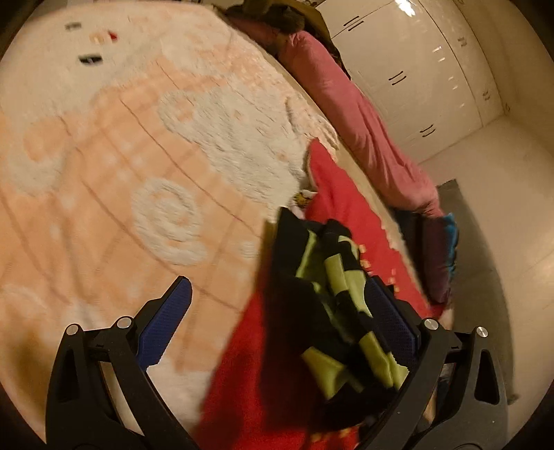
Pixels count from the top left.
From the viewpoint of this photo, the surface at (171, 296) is nine centimetres away.
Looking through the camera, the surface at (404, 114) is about two hundred three centimetres away.
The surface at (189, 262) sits fifteen centimetres from the camera.
